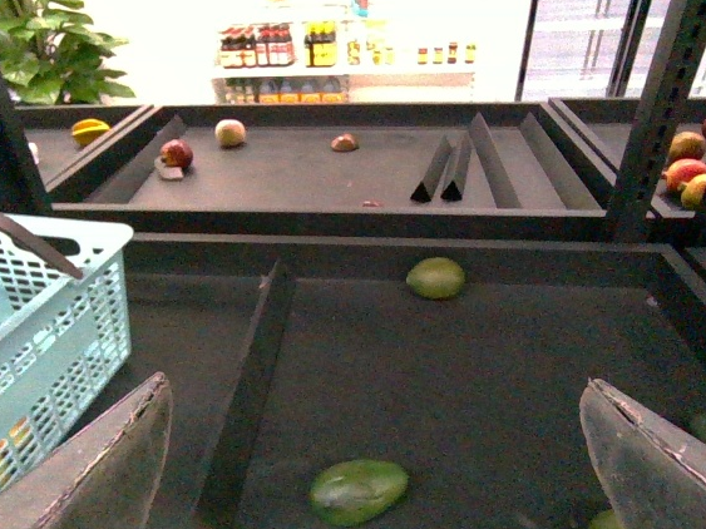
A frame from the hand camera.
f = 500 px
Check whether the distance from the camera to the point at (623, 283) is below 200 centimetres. Yes.
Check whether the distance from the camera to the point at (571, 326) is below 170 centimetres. Yes.
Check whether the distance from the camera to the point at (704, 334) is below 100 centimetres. Yes.
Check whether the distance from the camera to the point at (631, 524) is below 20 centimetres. Yes.
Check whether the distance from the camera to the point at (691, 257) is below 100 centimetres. Yes.
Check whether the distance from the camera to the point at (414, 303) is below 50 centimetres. No.
